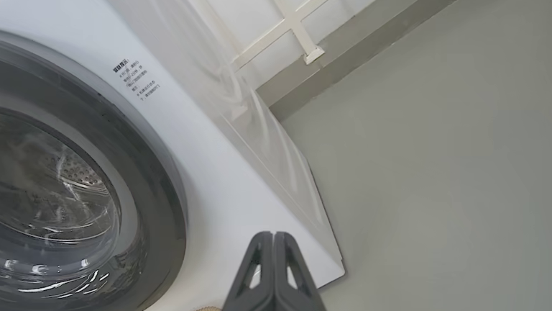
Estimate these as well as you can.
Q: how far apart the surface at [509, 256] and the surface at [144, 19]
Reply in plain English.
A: From the surface at [509, 256] to the surface at [144, 19] it is 57.0 cm.
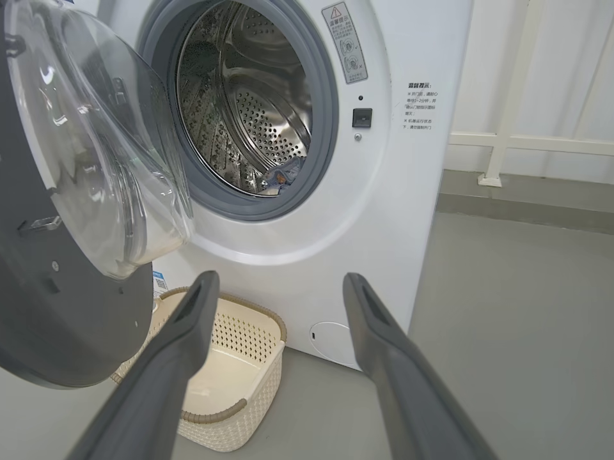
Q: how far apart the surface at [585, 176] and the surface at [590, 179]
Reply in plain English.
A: From the surface at [585, 176] to the surface at [590, 179] it is 1.9 cm.
